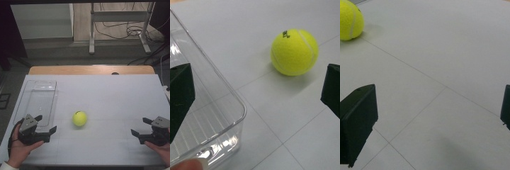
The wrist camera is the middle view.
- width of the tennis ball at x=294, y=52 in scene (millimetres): 64
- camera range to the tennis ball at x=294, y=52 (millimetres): 193
